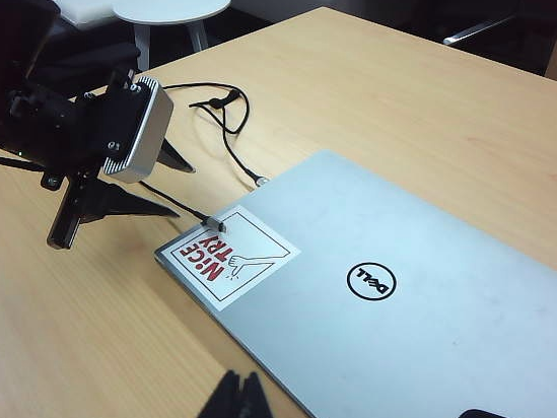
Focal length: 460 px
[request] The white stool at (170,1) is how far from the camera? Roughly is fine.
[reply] 2.0 metres or so.
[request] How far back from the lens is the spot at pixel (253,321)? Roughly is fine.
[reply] Its depth is about 0.4 metres.
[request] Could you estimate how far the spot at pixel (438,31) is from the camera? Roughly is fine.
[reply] The depth is 1.9 metres.
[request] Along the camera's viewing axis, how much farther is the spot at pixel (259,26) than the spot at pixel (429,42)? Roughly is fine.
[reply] About 1.9 metres.
